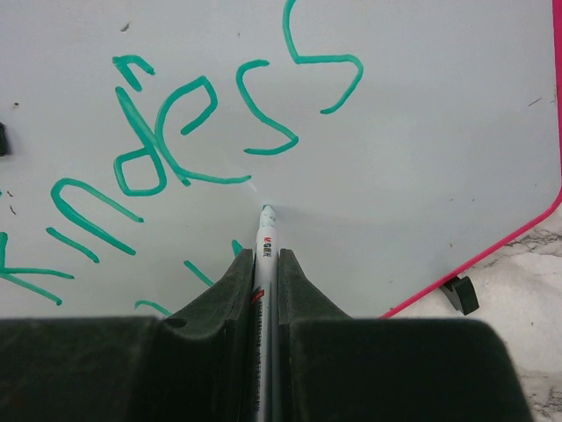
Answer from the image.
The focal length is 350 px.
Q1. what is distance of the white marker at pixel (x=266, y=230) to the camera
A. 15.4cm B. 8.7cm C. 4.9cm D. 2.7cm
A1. A.

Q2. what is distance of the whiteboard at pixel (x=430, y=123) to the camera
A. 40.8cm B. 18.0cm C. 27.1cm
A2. B.

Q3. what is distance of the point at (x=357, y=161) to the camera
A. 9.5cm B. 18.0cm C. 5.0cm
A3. B.

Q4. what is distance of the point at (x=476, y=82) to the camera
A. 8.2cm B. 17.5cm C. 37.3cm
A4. B.

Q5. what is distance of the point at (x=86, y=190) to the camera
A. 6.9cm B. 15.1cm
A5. B.

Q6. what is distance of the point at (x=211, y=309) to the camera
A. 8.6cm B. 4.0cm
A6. A.

